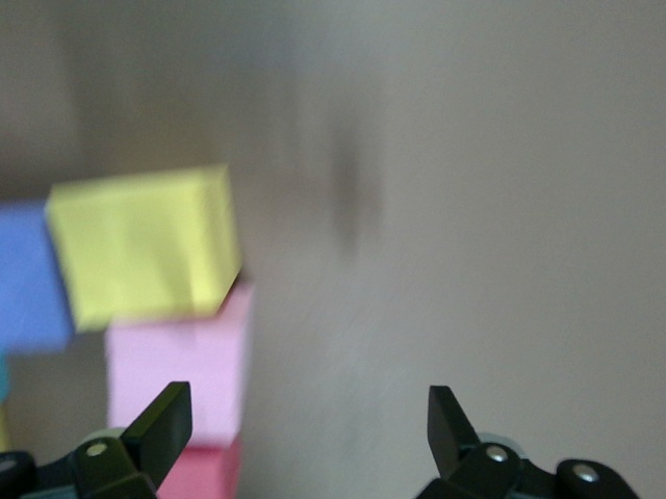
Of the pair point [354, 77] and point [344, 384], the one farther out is point [344, 384].
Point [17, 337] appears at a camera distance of 18.2 centimeters.
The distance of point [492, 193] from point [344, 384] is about 15.4 centimeters.
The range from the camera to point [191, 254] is 17.8 centimeters.
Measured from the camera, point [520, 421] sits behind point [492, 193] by 4.2 centimeters.
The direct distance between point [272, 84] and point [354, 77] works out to 4.5 centimeters.
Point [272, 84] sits 21.9 centimeters from the camera.
